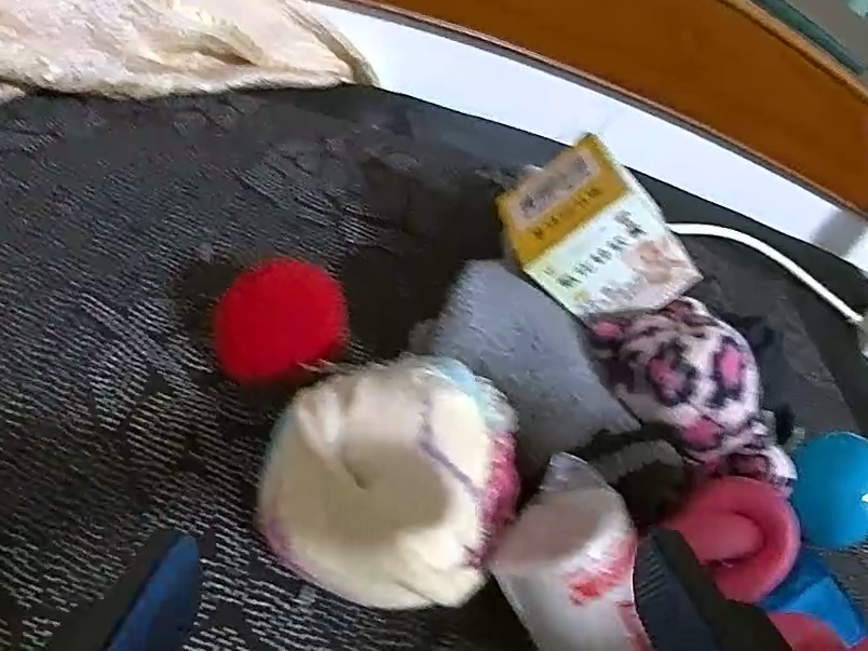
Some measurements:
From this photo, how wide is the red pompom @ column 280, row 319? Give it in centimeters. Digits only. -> 4
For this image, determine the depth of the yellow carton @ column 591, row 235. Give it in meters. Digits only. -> 0.21
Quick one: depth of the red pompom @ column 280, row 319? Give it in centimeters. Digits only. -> 19
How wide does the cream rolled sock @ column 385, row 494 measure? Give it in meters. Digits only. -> 0.07
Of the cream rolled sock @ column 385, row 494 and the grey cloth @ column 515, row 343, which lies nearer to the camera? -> cream rolled sock
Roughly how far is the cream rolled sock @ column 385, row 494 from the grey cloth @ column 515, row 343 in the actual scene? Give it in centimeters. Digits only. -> 7
